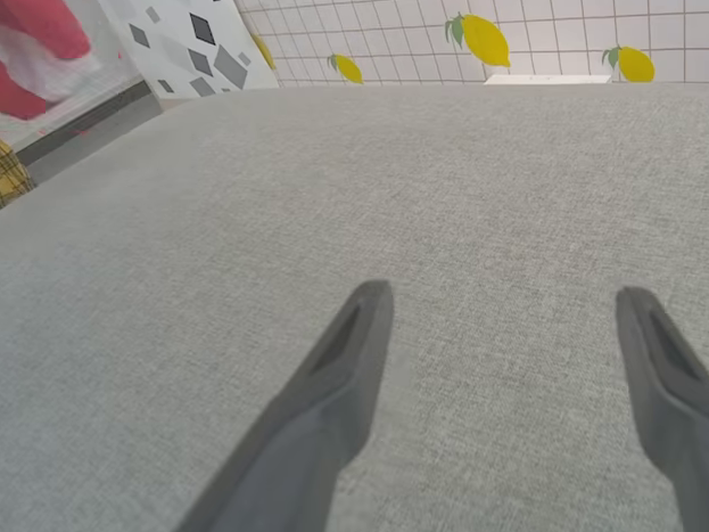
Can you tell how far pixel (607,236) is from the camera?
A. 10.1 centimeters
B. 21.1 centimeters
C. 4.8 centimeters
B.
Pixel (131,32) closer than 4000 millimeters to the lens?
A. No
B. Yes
B.
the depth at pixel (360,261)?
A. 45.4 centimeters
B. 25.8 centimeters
B.
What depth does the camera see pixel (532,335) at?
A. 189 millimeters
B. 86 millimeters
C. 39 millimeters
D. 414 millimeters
A.
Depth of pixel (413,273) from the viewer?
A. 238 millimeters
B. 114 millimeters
A.
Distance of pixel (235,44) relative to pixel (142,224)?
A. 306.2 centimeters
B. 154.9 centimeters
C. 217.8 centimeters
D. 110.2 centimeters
D.
